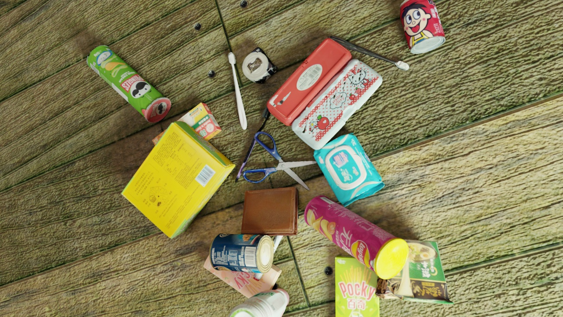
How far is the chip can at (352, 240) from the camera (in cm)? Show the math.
Edge pixels: (305, 210), (403, 265)
Physical size across the view ~ 20.4 cm
Size in pixels = sqrt((403 - 305)**2 + (265 - 210)**2) = 112 px
Focal length ~ 400 px
Depth = focal length * physical size / size in pixels = 400 * 20.4 / 112 = 72.9 cm
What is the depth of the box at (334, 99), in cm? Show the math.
Edge pixels: (363, 62), (296, 135)
Physical size across the view ~ 20.0 cm
Size in pixels = sqrt((363 - 296)**2 + (135 - 62)**2) = 99 px
Depth = focal length * physical size / size in pixels = 400 * 20.0 / 99 = 80.8 cm
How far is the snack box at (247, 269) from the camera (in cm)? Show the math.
Edge pixels: (204, 267), (278, 268)
Physical size across the view ~ 15.9 cm
Size in pixels = sqrt((278 - 204)**2 + (268 - 267)**2) = 74 px
Depth = focal length * physical size / size in pixels = 400 * 15.9 / 74 = 85.9 cm
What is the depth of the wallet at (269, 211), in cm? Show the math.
Edge pixels: (243, 211), (297, 211)
Physical size across the view ~ 11.5 cm
Size in pixels = 297 - 243 = 54 px
Depth = focal length * physical size / size in pixels = 400 * 11.5 / 54 = 85.2 cm
